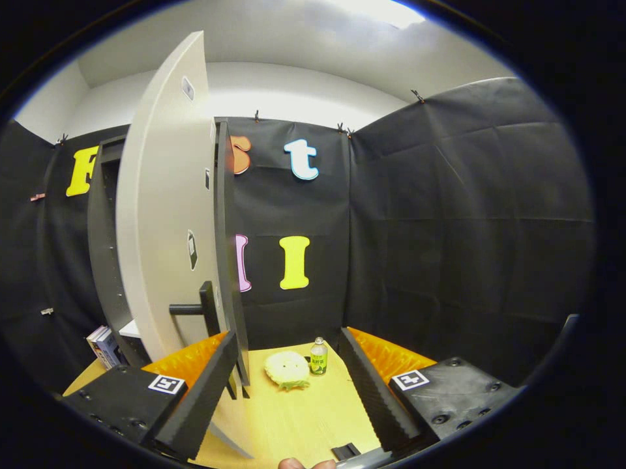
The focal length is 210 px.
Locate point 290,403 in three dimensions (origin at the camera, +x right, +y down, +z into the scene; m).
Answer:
(-0.049, 0.612, 0.466)

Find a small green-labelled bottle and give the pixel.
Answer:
(318,355)

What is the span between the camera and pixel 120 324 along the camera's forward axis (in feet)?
1.20

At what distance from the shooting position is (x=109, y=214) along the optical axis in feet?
1.31

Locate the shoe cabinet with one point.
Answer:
(103, 260)

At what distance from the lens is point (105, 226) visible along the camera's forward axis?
1.257 feet

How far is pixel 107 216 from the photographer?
39.2 centimetres

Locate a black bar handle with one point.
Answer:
(198, 308)

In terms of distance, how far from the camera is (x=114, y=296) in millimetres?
378

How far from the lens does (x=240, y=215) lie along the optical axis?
0.89 metres

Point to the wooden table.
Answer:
(296,417)

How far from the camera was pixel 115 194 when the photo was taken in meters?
0.42

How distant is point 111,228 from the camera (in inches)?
16.27
